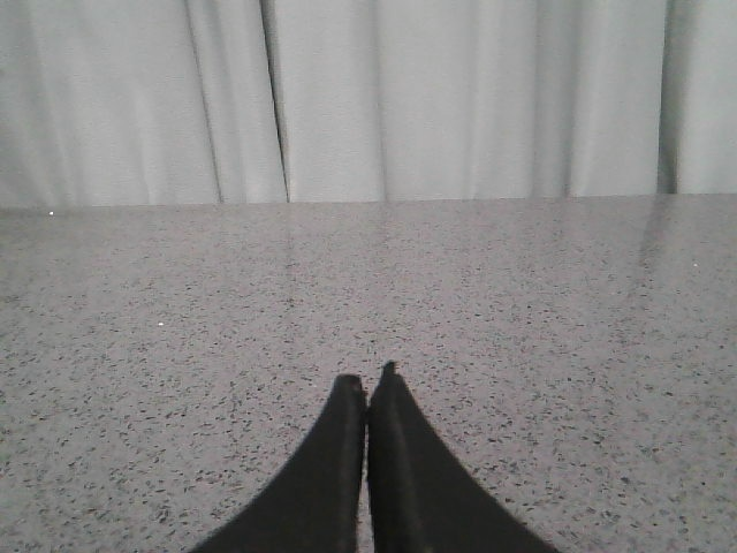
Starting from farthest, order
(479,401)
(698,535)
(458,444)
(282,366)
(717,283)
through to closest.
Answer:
1. (717,283)
2. (282,366)
3. (479,401)
4. (458,444)
5. (698,535)

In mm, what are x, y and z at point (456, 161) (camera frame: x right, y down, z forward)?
(93, -98, 607)

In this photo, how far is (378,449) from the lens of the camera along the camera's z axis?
0.312 ft

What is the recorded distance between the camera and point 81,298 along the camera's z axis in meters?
0.399

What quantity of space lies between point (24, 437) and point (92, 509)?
0.067 meters

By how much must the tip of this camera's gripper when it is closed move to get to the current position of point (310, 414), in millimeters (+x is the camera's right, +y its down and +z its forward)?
(-28, 43, 155)

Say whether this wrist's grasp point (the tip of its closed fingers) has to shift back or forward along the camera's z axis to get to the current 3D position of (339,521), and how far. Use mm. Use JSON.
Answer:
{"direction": "back", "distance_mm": 50}

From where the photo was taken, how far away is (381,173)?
61.5 cm

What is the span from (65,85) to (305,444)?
61.0cm

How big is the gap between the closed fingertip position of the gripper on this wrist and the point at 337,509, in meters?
0.048

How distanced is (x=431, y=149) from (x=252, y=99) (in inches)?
7.62

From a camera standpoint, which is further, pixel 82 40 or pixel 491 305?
pixel 82 40

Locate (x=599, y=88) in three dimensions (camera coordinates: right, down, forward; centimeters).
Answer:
(22.8, -16.4, 56.7)

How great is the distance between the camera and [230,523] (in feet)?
0.216

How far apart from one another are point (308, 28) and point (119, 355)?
0.361 m

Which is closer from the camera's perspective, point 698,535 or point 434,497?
point 434,497

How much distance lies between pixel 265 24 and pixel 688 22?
42.1 cm

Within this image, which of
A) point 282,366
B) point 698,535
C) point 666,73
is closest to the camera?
point 698,535

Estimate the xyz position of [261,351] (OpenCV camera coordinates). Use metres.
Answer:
(-0.061, 0.056, 0.325)

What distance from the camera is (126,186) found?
0.611 meters

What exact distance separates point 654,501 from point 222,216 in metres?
0.456

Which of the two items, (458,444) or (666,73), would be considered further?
(666,73)

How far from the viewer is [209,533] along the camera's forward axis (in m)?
0.208

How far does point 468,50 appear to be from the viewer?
1.832ft

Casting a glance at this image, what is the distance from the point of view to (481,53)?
55.1 cm

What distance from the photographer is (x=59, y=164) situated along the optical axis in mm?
609

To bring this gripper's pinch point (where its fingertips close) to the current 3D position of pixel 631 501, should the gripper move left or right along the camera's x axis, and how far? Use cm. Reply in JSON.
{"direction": "right", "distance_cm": 10.0}
